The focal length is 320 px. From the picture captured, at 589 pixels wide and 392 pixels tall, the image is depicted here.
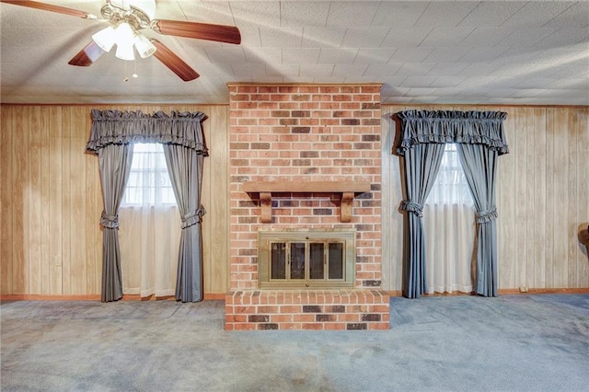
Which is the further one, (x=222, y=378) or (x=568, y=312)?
(x=568, y=312)

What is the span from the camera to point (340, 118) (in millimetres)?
3016

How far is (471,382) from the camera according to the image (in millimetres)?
2014

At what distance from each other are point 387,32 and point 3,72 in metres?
3.22

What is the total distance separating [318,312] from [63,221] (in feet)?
10.4

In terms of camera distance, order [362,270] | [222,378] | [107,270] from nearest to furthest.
[222,378] < [362,270] < [107,270]

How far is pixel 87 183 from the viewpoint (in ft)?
12.2

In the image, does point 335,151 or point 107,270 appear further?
point 107,270

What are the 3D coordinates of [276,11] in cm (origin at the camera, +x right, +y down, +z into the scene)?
(-11, -110, 188)

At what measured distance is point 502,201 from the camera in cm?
382

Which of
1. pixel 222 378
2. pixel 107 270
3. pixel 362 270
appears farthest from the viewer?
pixel 107 270

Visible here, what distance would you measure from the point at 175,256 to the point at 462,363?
3004mm

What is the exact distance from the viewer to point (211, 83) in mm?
3031

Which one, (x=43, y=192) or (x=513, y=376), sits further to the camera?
(x=43, y=192)

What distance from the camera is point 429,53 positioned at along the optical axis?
243cm

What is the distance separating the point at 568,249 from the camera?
3852 mm

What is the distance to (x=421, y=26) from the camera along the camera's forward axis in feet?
6.66

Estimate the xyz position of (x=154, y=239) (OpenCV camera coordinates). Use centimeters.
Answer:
(-165, 51, 371)

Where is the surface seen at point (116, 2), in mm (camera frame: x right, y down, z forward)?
(-876, -953, 1553)

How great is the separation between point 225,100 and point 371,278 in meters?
2.46

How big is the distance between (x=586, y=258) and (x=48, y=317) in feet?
19.9

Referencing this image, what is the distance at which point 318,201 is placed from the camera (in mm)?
3006

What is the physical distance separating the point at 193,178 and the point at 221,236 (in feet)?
2.43
